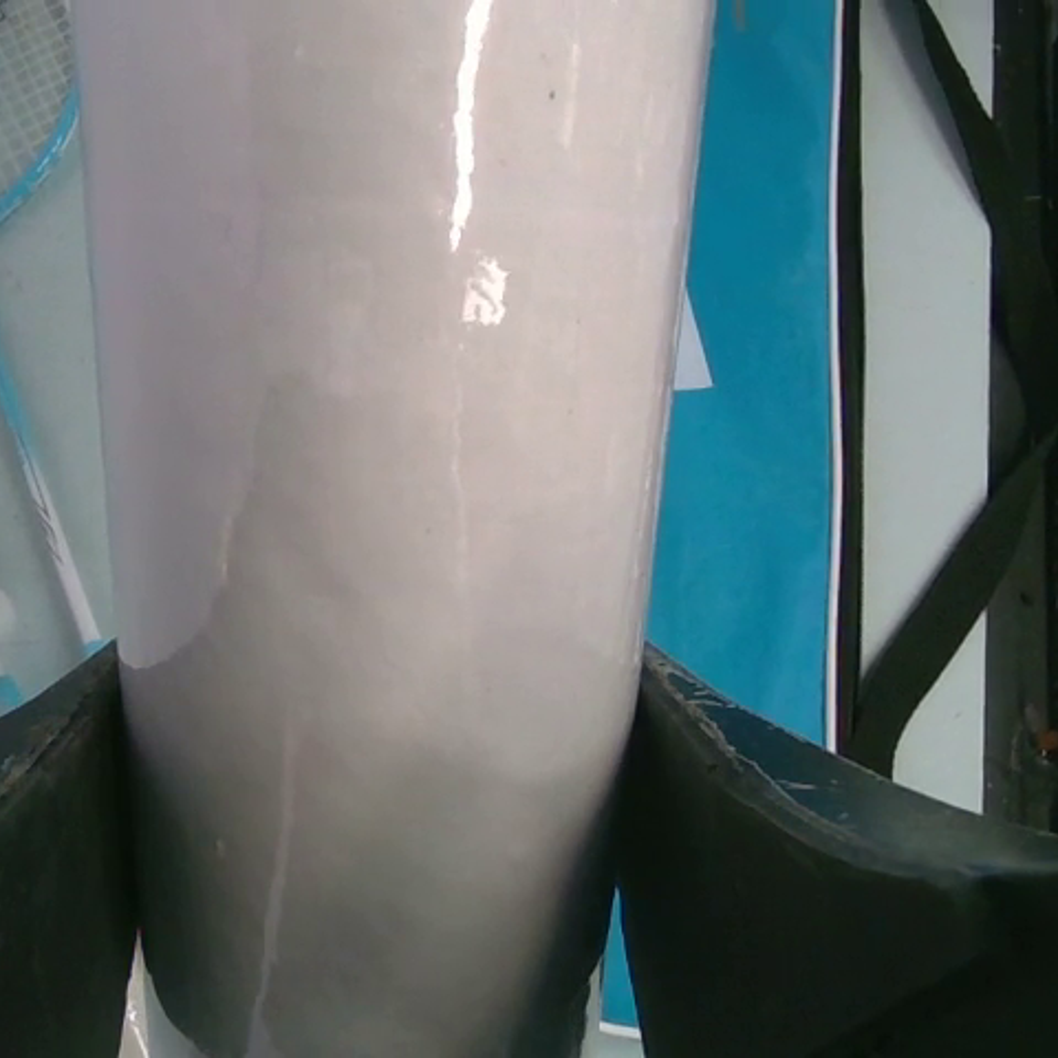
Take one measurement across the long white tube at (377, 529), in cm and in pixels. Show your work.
Actual span: about 5.7 cm
Opposite edges: (111, 529), (651, 529)
Apparent span = 651 - 111 = 540 px
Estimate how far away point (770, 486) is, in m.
0.338
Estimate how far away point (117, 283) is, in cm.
9.2
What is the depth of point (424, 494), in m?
0.085
